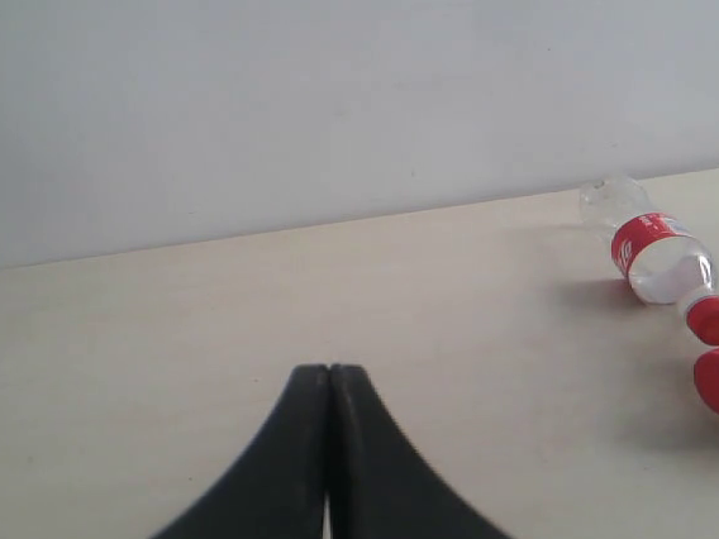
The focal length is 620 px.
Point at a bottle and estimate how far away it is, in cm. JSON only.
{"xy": [666, 266], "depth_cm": 47.9}
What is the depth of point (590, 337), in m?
0.479
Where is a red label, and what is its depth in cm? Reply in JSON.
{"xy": [643, 229], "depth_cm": 50.6}
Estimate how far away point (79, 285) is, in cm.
62.3
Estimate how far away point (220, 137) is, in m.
0.651
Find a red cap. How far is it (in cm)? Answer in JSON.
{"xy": [712, 318], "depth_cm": 39.9}
